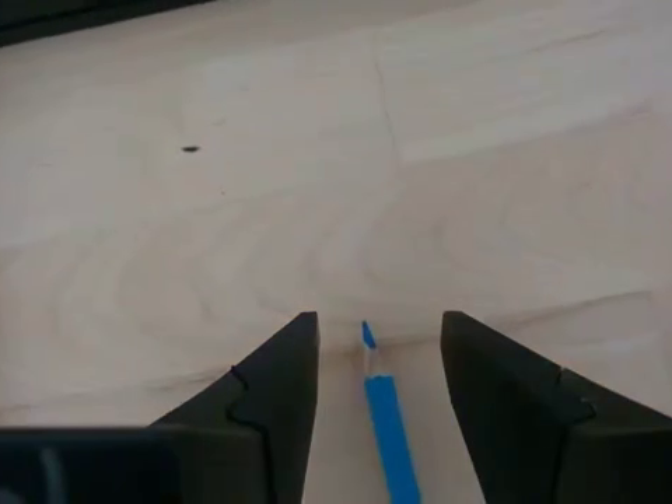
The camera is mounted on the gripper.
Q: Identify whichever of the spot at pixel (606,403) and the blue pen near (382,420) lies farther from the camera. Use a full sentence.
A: Comparing the blue pen near (382,420) and the spot at pixel (606,403), the more distant object is the blue pen near (382,420).
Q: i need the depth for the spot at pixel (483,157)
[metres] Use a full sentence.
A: The spot at pixel (483,157) has a depth from the camera of 0.129 metres.
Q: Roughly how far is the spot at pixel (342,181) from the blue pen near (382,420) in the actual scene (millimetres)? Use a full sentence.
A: The distance from the spot at pixel (342,181) to the blue pen near (382,420) is 67 millimetres.
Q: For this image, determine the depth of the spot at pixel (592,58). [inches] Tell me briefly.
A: The depth of the spot at pixel (592,58) is 5.2 inches.
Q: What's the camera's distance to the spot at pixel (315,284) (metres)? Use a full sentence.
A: The estimated depth of the spot at pixel (315,284) from the camera is 0.127 metres.
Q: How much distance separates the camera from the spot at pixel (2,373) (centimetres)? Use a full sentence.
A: The spot at pixel (2,373) has a depth from the camera of 13.1 centimetres.
